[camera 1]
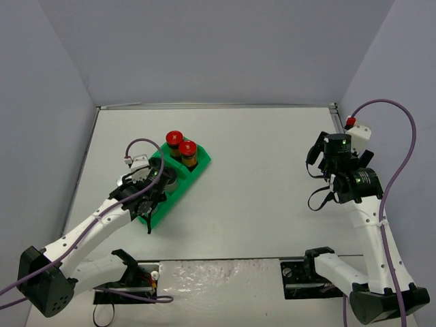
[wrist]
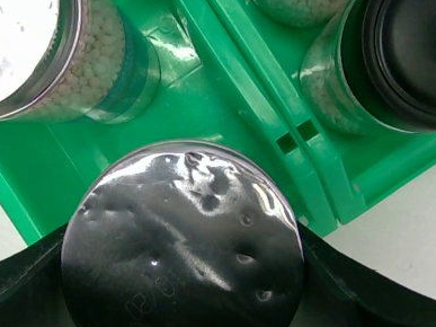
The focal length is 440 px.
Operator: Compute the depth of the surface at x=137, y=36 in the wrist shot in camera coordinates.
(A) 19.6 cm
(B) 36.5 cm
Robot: A
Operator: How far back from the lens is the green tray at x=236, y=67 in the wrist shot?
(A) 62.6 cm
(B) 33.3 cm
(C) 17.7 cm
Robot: C
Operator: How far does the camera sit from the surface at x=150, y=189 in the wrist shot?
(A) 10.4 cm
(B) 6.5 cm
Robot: A
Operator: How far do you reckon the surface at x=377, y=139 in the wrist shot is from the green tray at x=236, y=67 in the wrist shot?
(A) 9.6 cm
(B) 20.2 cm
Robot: A
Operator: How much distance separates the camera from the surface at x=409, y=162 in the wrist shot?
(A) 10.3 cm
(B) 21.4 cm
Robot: B
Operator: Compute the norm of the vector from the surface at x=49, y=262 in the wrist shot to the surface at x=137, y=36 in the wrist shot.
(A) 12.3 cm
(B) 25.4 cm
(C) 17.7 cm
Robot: A
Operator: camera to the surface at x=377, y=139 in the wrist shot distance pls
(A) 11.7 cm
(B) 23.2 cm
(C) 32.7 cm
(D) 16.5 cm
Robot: B
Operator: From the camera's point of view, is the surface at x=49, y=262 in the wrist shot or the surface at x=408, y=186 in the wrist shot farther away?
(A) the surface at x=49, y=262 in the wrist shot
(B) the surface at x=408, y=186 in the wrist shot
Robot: B
